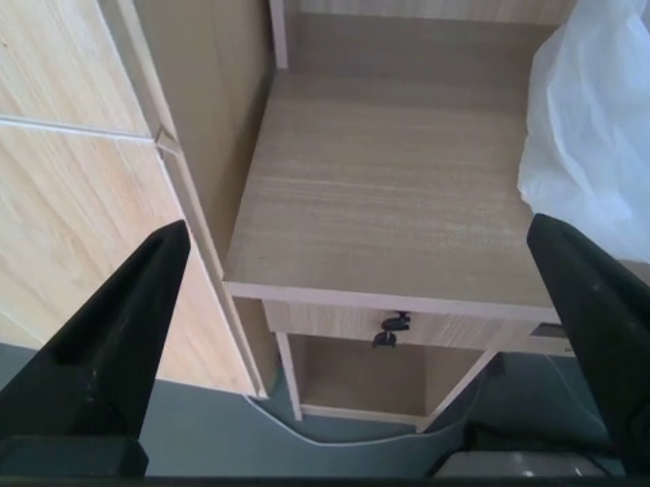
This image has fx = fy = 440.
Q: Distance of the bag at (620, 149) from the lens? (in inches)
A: The depth is 15.4 inches.
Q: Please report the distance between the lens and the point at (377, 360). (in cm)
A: 97.5 centimetres or so.
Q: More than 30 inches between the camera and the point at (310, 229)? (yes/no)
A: No
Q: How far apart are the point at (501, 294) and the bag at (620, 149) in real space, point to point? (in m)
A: Roughly 0.161 metres in a straight line.
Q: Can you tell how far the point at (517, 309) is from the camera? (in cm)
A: It's 40.4 centimetres away.
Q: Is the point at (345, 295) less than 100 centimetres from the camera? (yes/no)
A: Yes
